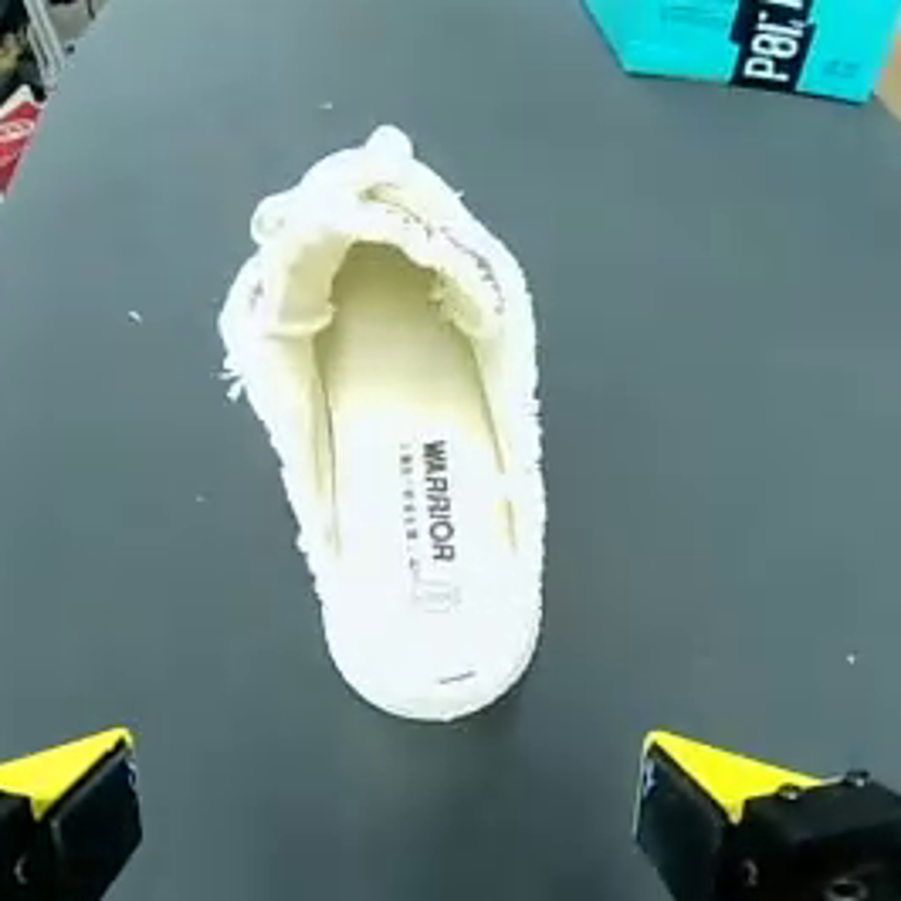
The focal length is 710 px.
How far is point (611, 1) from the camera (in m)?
0.433
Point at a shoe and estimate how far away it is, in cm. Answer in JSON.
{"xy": [401, 438], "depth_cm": 28.0}
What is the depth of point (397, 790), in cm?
23.5
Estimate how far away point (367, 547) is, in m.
0.258
